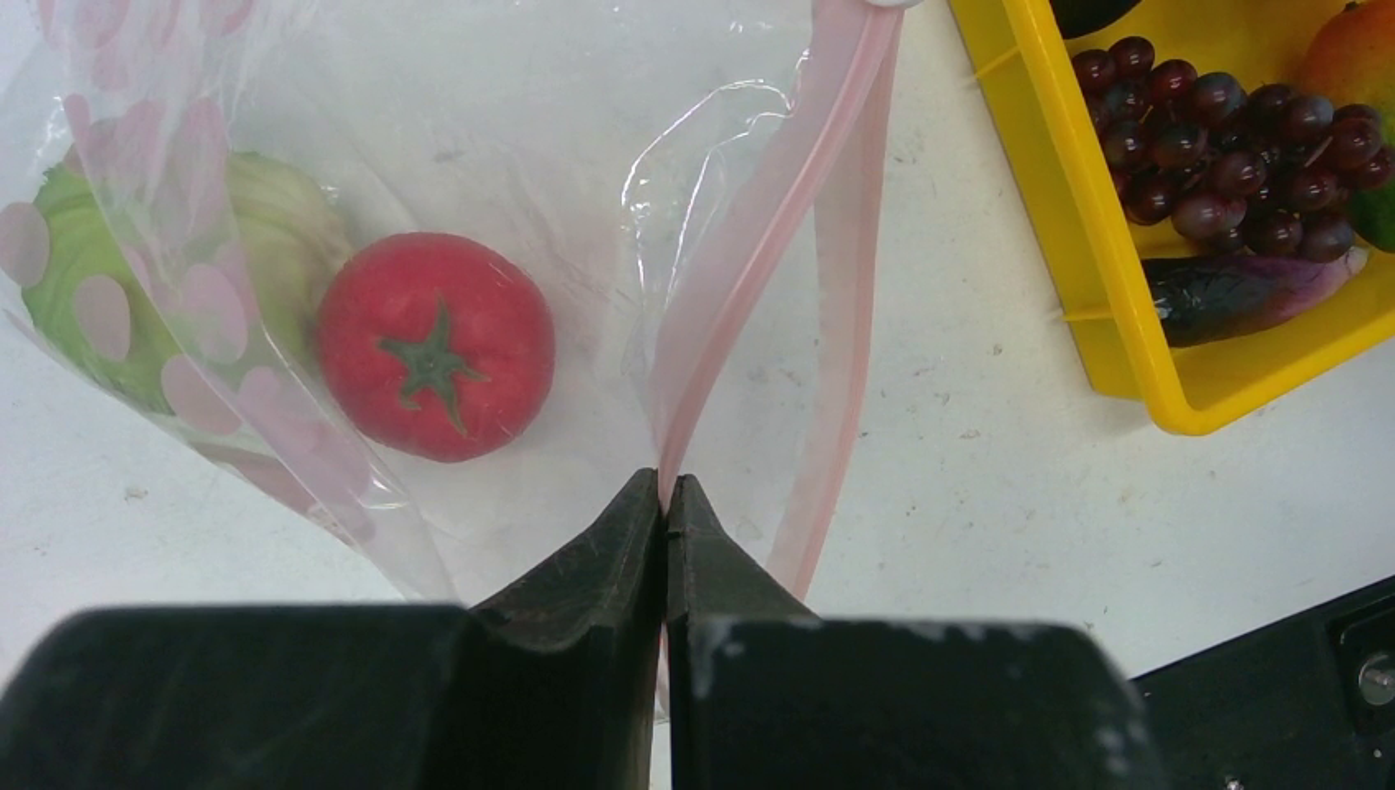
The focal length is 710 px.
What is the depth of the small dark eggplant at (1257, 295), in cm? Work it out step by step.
Real span: about 3.4 cm
Opposite edges: (1255, 258), (1260, 330)
Span in the image = sqrt((1260 - 1255)^2 + (330 - 258)^2) = 72 px
Depth = focal length * real span / span in the image = 710 * 3.4 / 72 = 33.5 cm
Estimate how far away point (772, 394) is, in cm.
33.8
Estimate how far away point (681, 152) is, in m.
0.324
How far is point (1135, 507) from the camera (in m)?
0.375
